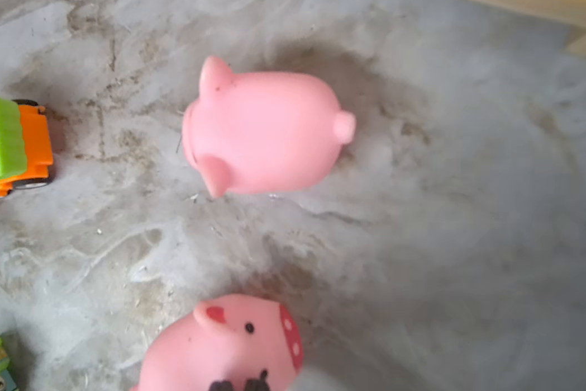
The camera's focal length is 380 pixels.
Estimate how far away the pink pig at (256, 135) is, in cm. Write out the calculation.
Actual size ≈ 4.2 cm
Edge pixels: (183, 121), (339, 151)
Apparent size = sqrt((339 - 183)^2 + (151 - 121)^2) = 159 px
Depth = focal length * actual size / apparent size = 380 * 4.2 / 159 = 10.0 cm
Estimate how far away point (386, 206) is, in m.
0.107
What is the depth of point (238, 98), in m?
0.094
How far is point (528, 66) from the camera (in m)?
0.095
